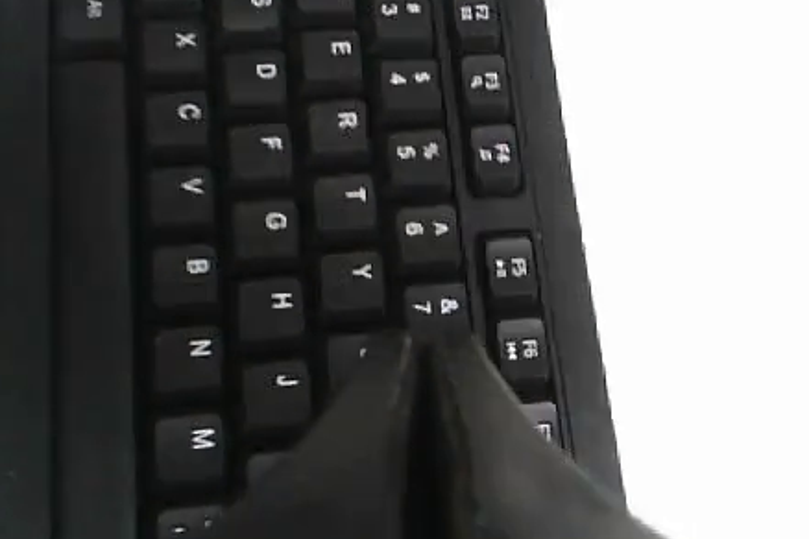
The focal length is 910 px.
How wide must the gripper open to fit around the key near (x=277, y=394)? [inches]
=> 0.6 inches.
